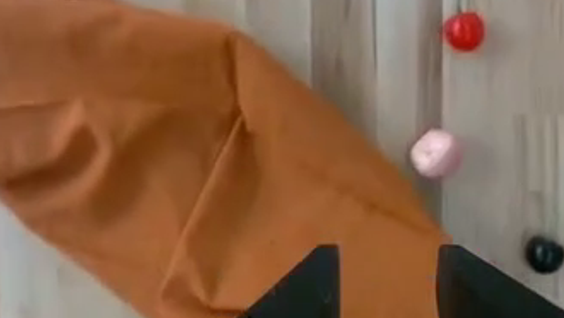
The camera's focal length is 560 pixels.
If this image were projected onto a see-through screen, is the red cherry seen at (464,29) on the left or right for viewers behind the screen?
left
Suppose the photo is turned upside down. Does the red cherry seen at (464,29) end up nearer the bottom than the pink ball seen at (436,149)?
yes
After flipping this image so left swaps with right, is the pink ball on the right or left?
left
